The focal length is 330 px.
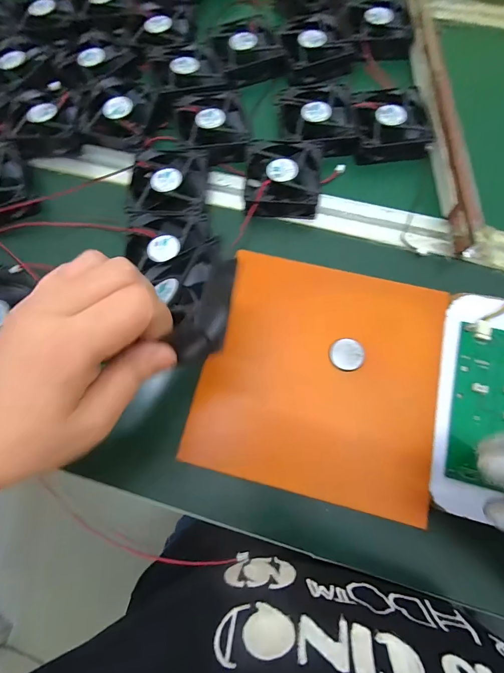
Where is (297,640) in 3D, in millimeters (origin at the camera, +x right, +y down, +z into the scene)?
(24, 158, 174)

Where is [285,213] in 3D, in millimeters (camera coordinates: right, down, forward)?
(36, -133, 360)

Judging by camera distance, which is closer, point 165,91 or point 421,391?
point 421,391

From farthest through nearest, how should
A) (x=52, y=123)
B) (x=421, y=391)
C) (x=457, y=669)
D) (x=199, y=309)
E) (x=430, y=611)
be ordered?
(x=52, y=123) > (x=199, y=309) > (x=421, y=391) > (x=430, y=611) > (x=457, y=669)

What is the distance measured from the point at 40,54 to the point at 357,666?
64.9 centimetres

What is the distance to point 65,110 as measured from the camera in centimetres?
38.9

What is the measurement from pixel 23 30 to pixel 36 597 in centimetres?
120.2

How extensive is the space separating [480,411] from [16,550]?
1.179 metres

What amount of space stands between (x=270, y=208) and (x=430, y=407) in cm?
25.0

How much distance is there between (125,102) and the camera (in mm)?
382

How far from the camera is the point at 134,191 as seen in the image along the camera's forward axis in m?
0.353

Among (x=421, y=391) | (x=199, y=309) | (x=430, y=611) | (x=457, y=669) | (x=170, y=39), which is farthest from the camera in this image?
(x=170, y=39)

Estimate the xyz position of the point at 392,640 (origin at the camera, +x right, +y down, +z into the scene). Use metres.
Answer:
(0.077, 0.166, 0.183)

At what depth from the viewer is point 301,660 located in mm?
166

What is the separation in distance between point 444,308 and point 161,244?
10.77 inches

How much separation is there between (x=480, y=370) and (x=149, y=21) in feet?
1.818

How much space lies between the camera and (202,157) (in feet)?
1.170

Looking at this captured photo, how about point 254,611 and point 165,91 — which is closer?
point 254,611

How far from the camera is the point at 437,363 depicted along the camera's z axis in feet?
0.955

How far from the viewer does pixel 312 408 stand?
0.295 meters

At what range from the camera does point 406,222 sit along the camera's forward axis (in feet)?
1.160

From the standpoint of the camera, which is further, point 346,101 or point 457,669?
point 346,101

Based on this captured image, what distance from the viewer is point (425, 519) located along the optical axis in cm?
25.5
